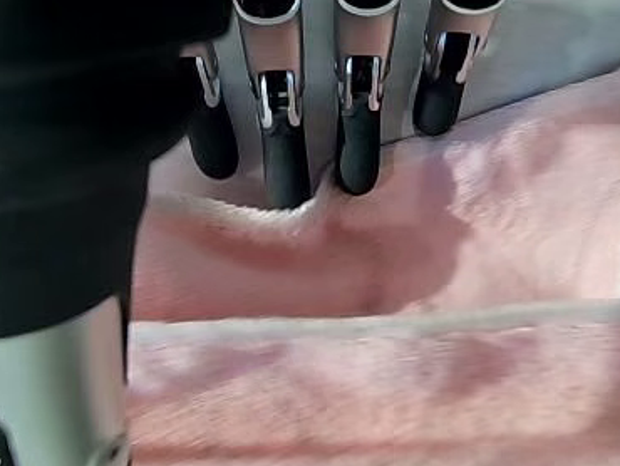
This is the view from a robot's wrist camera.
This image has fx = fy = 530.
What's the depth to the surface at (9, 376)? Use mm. Approximately 66 mm.
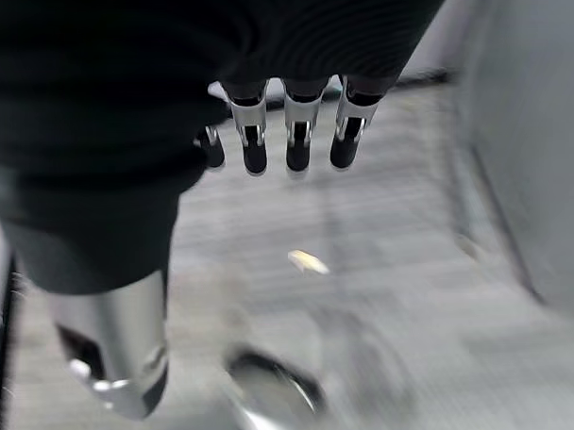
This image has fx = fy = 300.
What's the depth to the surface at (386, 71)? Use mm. Approximately 85 mm.
